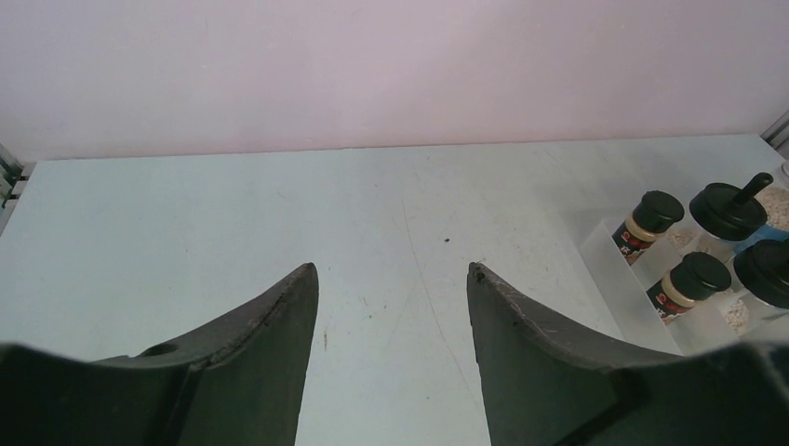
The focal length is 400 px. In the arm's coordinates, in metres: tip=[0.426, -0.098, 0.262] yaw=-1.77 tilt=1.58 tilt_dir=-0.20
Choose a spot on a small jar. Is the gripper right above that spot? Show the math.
Small jar: at (697, 279)
Where the gripper would land: (361, 433)
Gap right in the picture ≈ 0.286 m
Gap up in the picture ≈ 0.106 m
Picture right, in the arm's axes = (cos(yaw), sin(yaw)) = (cos(-1.77), sin(-1.77)) = (-0.198, -0.980)
Picture up, in the arm's axes = (-sin(yaw), cos(yaw)) = (0.980, -0.198)
Move = gap right × picture right + gap up × picture up = 0.286 × (-0.198, -0.980) + 0.106 × (0.980, -0.198) = (0.047, -0.301) m
Goal = tip + move = (0.426, -0.098) + (0.047, -0.301) = (0.473, -0.399) m
Distance to move = √(0.047² + (-0.301)²) = 0.305 m
Lined up (within 0.02 m)? 0.305 ≥ 0.02, so no
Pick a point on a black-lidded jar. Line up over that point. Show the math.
Black-lidded jar: at (659, 211)
Where the gripper would land: (361, 433)
Gap right in the picture ≈ 0.281 m
Gap up in the picture ≈ 0.181 m
Picture right, in the arm's axes = (cos(yaw), sin(yaw)) = (cos(-1.77), sin(-1.77)) = (-0.198, -0.980)
Picture up, in the arm's axes = (-sin(yaw), cos(yaw)) = (0.980, -0.198)
Move = gap right × picture right + gap up × picture up = 0.281 × (-0.198, -0.980) + 0.181 × (0.980, -0.198) = (0.122, -0.311) m
Goal = tip + move = (0.426, -0.098) + (0.122, -0.311) = (0.548, -0.409) m
Distance to move = √(0.122² + (-0.311)²) = 0.334 m
Lined up already (within 0.02 m)? 0.334 ≥ 0.02, so no
